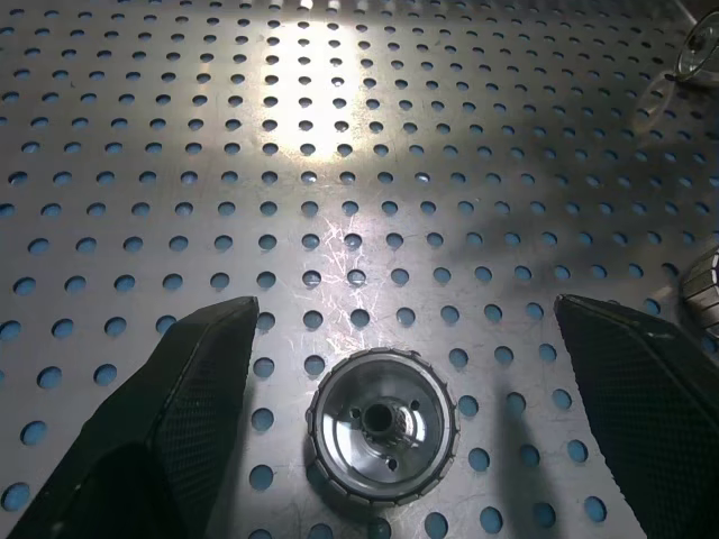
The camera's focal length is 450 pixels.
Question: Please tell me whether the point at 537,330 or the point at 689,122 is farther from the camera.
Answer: The point at 689,122.

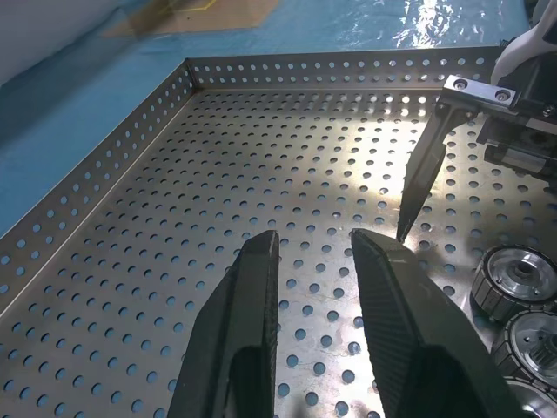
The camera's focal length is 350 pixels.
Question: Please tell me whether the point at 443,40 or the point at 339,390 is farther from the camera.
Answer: The point at 443,40.

